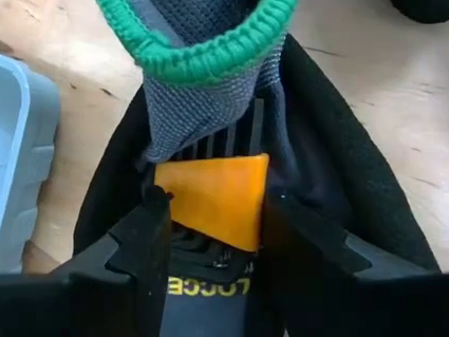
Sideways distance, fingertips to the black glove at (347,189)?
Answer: right by 1.2 inches
